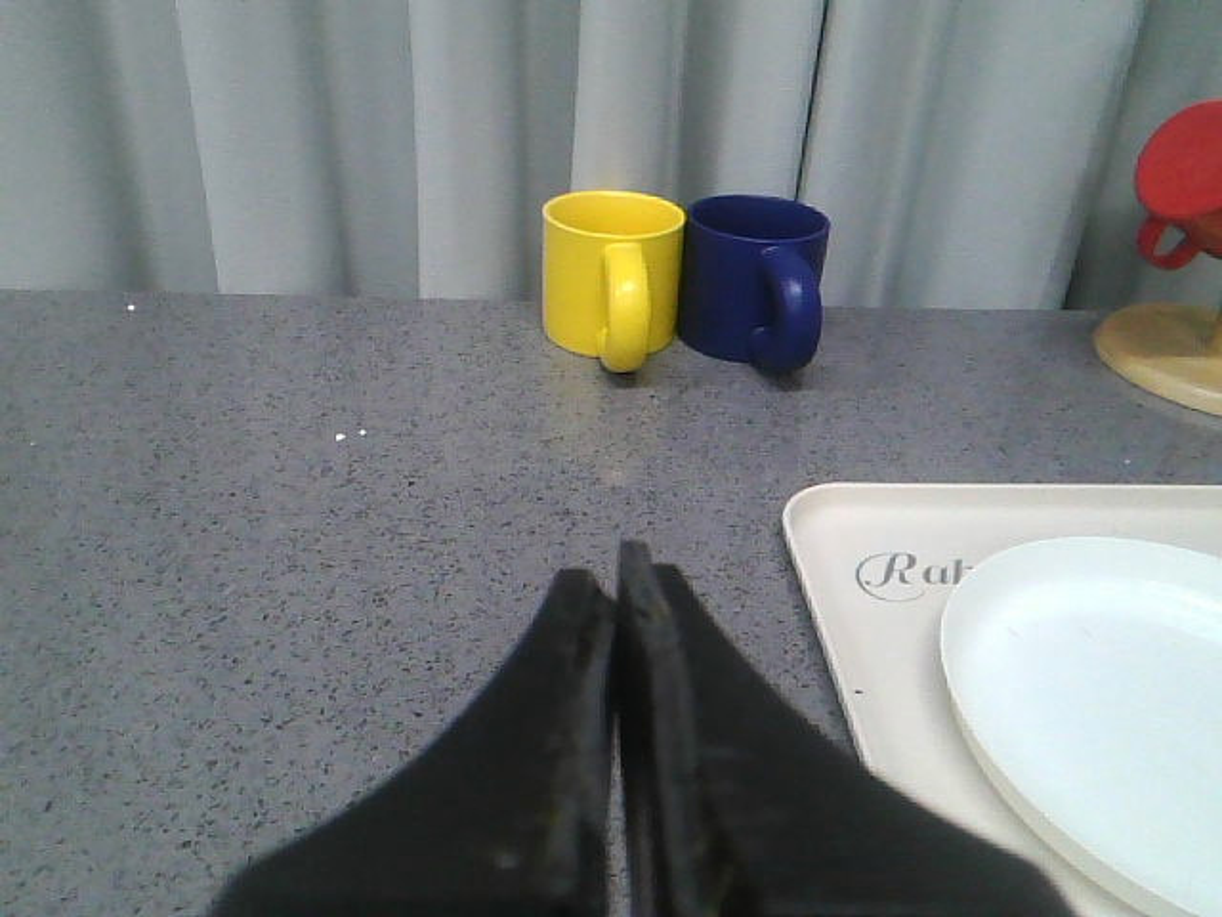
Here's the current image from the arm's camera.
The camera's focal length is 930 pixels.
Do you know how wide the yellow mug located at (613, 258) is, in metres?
roughly 0.084 m
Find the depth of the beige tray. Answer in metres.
roughly 0.417 m
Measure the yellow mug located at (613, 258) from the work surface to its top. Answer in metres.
roughly 0.081 m
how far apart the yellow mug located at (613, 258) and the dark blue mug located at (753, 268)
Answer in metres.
roughly 0.084 m
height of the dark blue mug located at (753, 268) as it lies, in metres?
roughly 0.081 m
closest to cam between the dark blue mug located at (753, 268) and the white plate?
the white plate
